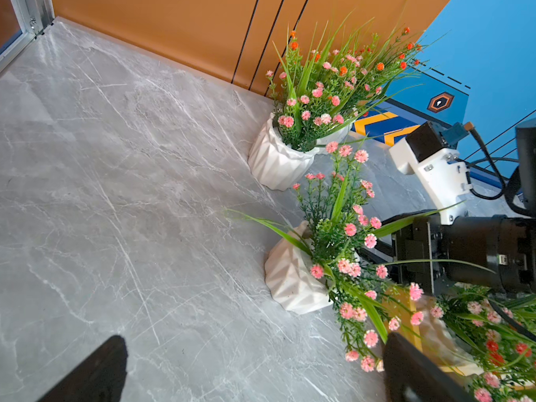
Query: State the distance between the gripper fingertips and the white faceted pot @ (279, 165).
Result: around 294 mm
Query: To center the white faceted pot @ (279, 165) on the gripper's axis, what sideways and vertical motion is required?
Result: 31 mm to the right; 42 mm down
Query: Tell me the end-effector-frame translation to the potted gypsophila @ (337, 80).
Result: 99 mm to the right; 62 mm up; 290 mm forward
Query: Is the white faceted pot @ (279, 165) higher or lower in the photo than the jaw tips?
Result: higher
